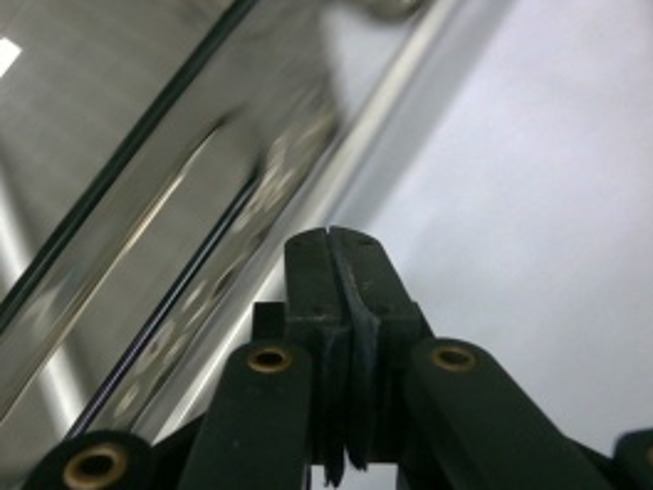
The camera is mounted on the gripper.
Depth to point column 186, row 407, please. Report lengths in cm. 14.3cm
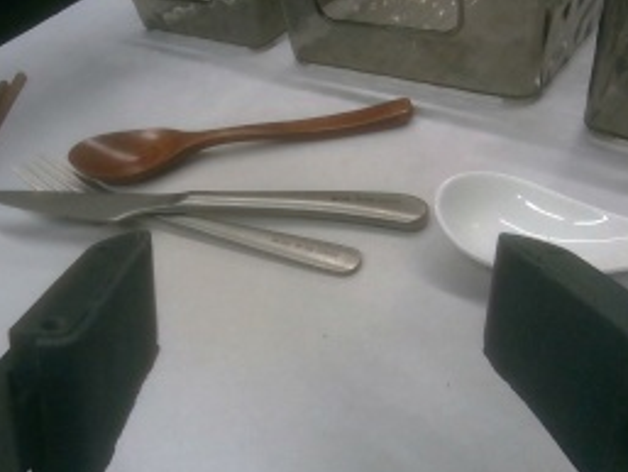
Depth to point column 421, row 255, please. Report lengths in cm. 20.4cm
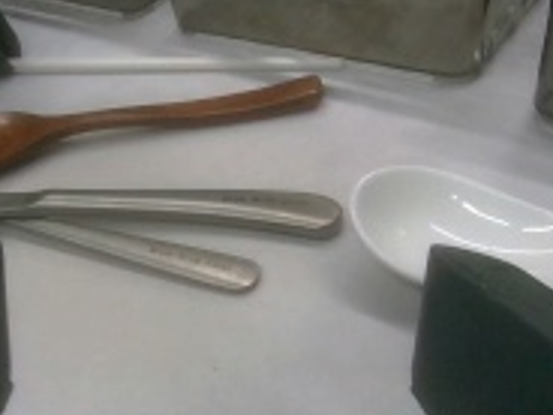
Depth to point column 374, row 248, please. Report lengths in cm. 18.4cm
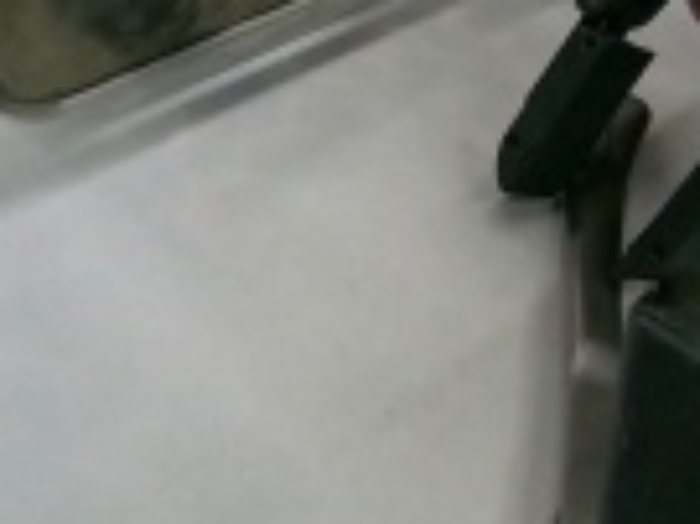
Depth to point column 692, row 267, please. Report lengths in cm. 25.6cm
